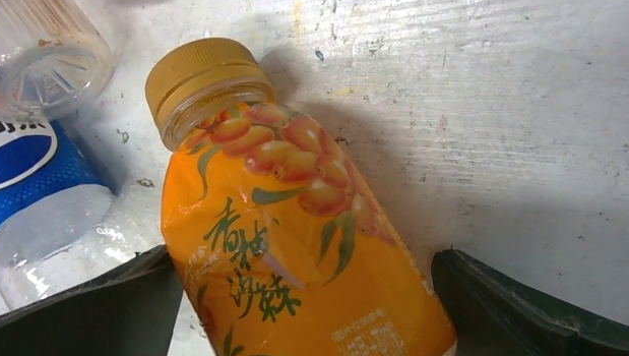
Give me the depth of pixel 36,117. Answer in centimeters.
19 centimeters
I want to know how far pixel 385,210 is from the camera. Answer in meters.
0.16 meters
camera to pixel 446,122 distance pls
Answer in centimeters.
14 centimeters
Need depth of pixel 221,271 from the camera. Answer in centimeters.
11 centimeters
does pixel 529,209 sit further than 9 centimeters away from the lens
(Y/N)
Y
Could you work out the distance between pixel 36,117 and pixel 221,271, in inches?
5 inches
